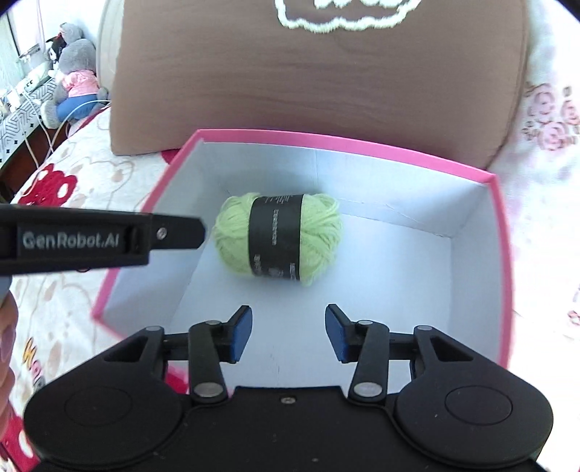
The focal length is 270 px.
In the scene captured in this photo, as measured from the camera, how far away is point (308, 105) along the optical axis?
0.257 m

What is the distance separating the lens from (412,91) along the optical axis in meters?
0.203

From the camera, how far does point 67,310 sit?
27.7 cm

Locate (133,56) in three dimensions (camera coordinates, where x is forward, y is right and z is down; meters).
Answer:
(0.292, -0.243, -0.308)

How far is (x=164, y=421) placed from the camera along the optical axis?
44 mm

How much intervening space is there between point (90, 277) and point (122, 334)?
184mm

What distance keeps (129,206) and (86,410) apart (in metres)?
0.381

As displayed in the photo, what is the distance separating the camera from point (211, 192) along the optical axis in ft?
0.961

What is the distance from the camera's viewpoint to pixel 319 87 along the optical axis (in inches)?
9.40

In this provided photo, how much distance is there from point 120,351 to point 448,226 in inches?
11.42

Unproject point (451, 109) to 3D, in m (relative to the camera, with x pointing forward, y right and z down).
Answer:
(0.199, 0.158, -0.137)

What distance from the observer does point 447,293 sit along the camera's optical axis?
238 mm

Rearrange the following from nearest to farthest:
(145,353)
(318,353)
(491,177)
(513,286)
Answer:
(145,353) < (513,286) < (491,177) < (318,353)

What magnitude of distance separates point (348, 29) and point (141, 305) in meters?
0.319

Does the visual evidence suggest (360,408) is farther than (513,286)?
No

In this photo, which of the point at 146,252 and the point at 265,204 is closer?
the point at 146,252

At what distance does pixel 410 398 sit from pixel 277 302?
0.213 m

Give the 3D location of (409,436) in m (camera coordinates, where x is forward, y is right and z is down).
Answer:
(0.040, 0.024, 0.037)

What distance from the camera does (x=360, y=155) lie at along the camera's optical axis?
212mm

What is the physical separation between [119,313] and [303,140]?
0.212 metres

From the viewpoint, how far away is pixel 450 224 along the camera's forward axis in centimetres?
24.3

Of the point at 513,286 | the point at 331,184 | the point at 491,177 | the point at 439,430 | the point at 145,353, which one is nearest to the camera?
the point at 439,430

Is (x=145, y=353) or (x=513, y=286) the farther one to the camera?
(x=513, y=286)
